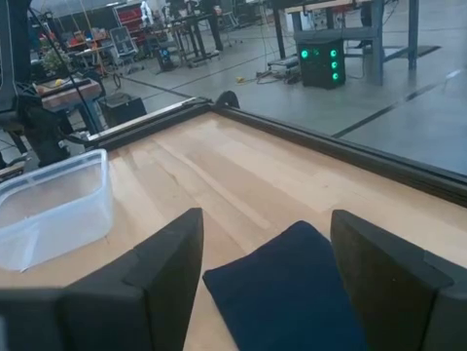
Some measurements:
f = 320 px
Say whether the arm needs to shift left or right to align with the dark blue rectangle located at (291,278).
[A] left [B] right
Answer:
[B]
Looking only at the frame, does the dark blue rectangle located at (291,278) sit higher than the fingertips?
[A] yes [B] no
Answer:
[B]
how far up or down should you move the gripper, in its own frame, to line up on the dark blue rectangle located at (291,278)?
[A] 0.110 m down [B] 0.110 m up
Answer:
[A]
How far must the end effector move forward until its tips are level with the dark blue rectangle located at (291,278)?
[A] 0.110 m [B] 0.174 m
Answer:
[A]
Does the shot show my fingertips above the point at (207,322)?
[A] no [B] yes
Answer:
[B]
